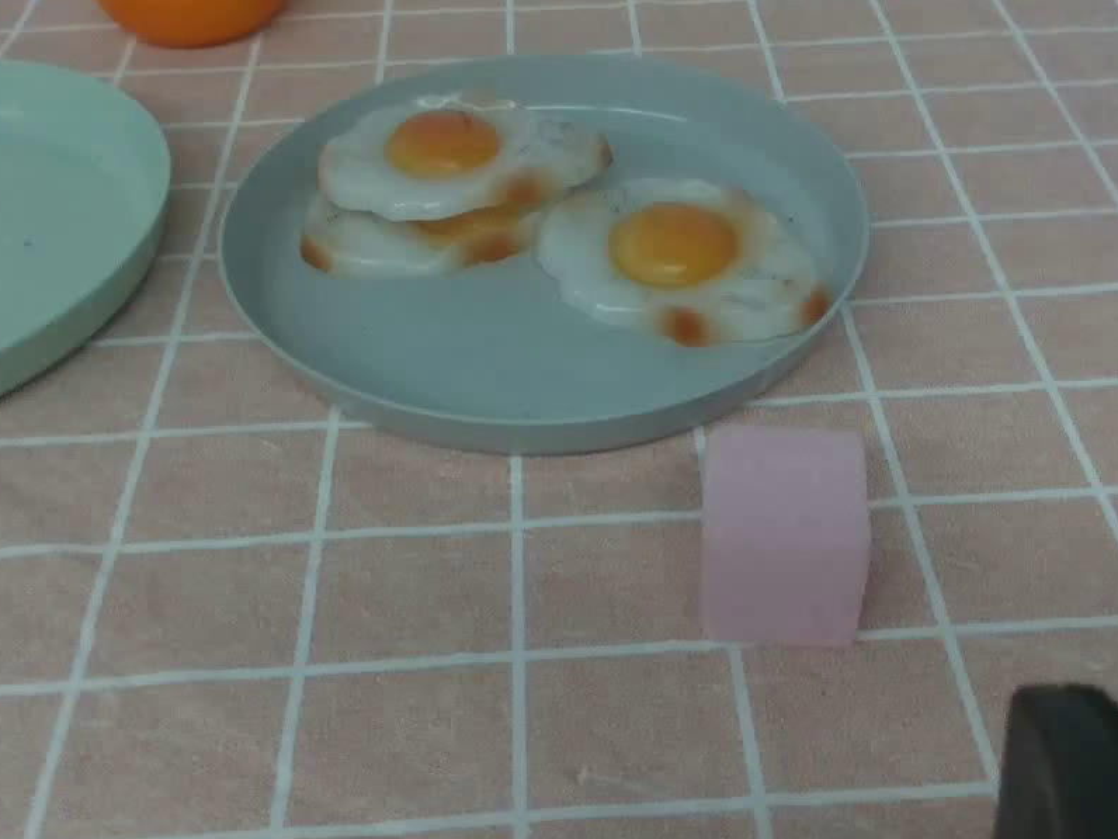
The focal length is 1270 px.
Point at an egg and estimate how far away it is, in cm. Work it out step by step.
Pixel: (679, 253)
Opposite edges: (538, 262), (815, 262)
Span in the image = 815 - 538 = 277 px
True span ≈ 8.1 cm
Distance = focal length * true span / span in the image = 1270 * 8.1 / 277 = 37.1 cm
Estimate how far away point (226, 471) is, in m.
0.32
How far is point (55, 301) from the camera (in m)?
0.37
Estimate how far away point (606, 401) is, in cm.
33.0
